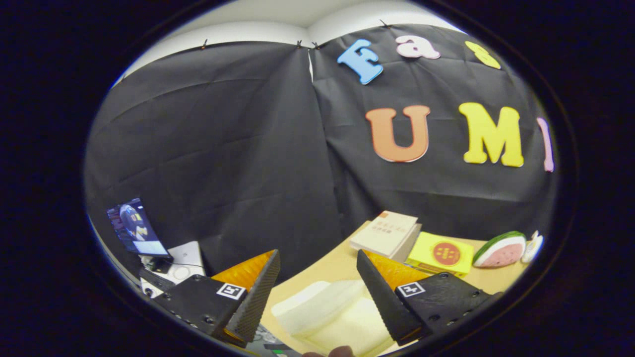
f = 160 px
Roughly how far is the yellow packet seen at [440, 255] from the spot at pixel [191, 134] in the actual scene? Give it in metres.
Answer: ~1.215 meters
Please report the distance between the lens and the black cloth wall seen at [223, 148]. Give it in metres.
Answer: ~0.670 meters
Given the yellow packet seen at [440, 255] and the wooden table seen at [327, 270], return the one closer to the camera.
Answer: The yellow packet
I'd like the distance from the camera to the spot at pixel [403, 262]. Give it in metres.
Answer: ~0.405 meters
Measure how much further back the spot at pixel [396, 191] is relative to the spot at pixel [424, 181]. Give it in metres.
Answer: ~0.112 meters
Which of the spot at pixel [286, 229] and the spot at pixel [453, 199] is at the front, depth-wise?
Answer: The spot at pixel [453, 199]
